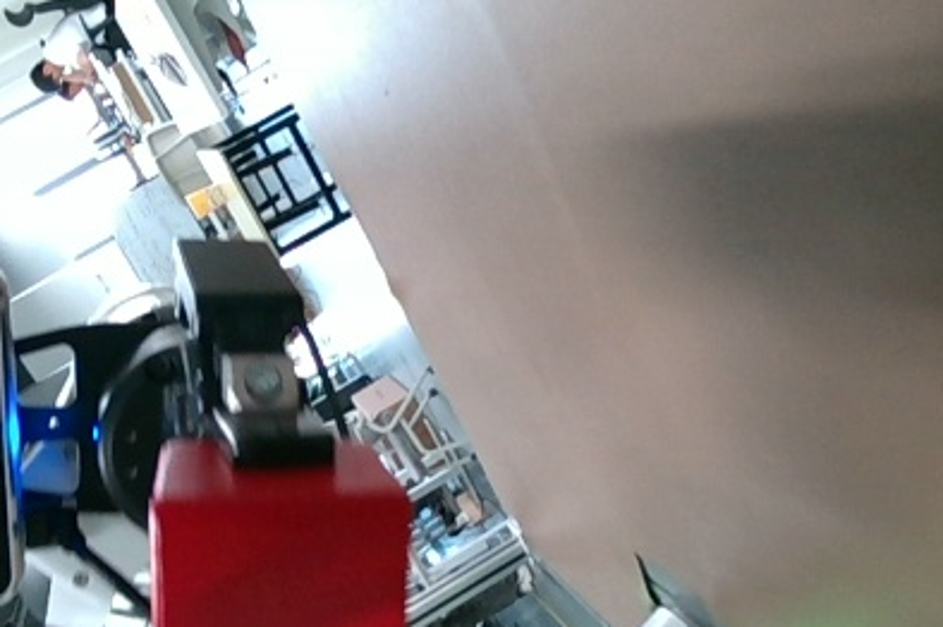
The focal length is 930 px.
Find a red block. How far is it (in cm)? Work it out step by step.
Pixel: (276, 563)
Edges: (155, 586), (406, 590)
Size in pixels = sqrt((406 - 155)^2 + (590 - 586)^2) = 251 px
Real size ≈ 6.4 cm
Distance = focal length * real size / size in pixels = 930 * 6.4 / 251 = 23.7 cm
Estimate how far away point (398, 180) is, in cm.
104.1
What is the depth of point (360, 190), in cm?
126.2
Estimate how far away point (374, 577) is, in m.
0.239
